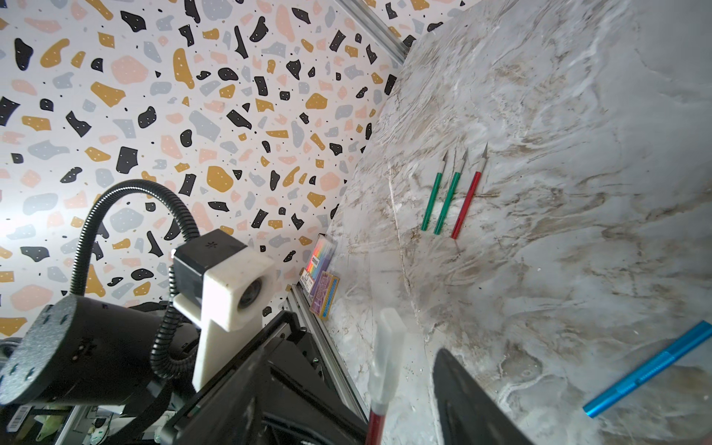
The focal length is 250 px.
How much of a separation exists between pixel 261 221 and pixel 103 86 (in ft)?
1.365

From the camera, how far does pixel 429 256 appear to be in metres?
0.370

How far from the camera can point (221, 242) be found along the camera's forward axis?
0.143 meters

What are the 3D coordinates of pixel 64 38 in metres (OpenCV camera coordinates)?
(-0.560, -0.333, 0.487)

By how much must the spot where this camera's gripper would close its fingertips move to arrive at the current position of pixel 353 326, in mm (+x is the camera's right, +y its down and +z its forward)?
(4, 129, 362)

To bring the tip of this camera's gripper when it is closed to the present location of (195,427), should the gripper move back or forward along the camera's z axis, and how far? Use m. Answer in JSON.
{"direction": "back", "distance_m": 0.033}

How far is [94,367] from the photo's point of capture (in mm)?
149

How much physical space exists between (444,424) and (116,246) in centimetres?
76.1

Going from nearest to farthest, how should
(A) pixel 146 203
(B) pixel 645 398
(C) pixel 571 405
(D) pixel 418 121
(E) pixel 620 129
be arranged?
(B) pixel 645 398, (C) pixel 571 405, (E) pixel 620 129, (D) pixel 418 121, (A) pixel 146 203

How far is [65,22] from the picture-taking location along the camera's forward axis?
1.585 ft

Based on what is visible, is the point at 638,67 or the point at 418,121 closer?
the point at 638,67

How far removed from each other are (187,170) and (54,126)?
0.776 ft

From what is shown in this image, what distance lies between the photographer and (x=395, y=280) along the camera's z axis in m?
0.409

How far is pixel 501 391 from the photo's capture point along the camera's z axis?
0.238 m

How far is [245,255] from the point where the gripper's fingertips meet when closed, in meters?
0.080

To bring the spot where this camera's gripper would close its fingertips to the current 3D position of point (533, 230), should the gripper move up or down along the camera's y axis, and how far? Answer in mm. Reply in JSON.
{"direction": "up", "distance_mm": 41}

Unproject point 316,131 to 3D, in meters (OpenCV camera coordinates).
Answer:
(-0.096, -0.236, 0.709)

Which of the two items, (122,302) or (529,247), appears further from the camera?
(122,302)

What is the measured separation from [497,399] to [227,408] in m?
0.269

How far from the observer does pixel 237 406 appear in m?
0.072

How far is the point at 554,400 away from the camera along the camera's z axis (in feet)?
0.679

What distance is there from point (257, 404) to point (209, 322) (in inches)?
2.51

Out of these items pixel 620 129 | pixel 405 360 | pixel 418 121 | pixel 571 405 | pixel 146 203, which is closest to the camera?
pixel 571 405

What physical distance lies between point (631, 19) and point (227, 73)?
0.696 m

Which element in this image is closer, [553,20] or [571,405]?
[571,405]

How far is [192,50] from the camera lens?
1.856 ft

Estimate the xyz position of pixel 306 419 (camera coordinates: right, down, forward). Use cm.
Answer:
(-2.4, 10.1, 13.6)
